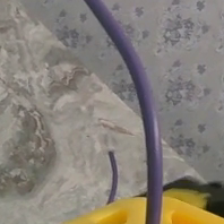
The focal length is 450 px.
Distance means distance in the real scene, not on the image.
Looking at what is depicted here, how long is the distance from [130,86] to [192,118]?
10.0 centimetres

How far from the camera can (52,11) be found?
0.65 m

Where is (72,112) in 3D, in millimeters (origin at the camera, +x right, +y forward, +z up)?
(-43, 504, 0)

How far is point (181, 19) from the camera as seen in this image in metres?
0.58

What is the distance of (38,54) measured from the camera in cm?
53.6

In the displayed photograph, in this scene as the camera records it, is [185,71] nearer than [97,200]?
No

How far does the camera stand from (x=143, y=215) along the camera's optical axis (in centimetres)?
8.4

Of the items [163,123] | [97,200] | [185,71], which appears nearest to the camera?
[97,200]

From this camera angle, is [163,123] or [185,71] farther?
[163,123]

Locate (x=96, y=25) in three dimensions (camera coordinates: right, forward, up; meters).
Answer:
(-0.022, 0.632, 0.125)

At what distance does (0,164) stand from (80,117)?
0.13 meters

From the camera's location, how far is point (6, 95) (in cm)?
46.0

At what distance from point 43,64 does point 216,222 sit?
1.526 ft

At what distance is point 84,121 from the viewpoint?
19.91 inches

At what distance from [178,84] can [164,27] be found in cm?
8.2

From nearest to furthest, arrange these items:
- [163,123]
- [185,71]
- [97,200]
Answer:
[97,200] < [185,71] < [163,123]

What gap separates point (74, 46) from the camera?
66.0 cm

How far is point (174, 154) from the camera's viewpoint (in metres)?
0.57

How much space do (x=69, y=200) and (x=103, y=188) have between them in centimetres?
4.8

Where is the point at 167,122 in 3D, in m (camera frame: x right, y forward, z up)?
(0.081, 0.644, -0.014)

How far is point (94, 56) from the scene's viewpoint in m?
0.65

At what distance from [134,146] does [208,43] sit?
0.17 metres
